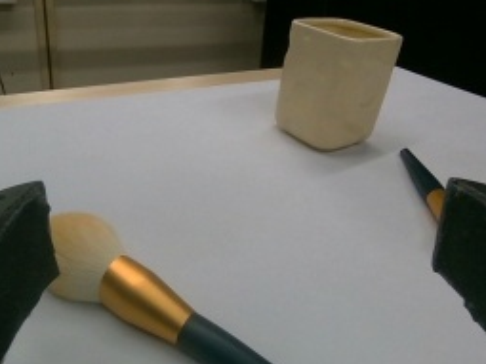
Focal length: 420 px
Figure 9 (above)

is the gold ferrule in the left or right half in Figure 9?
Left
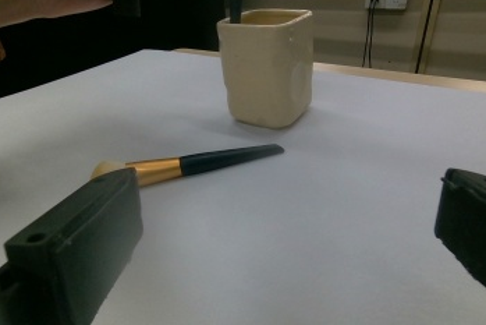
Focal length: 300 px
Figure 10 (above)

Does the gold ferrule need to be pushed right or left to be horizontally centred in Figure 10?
Right
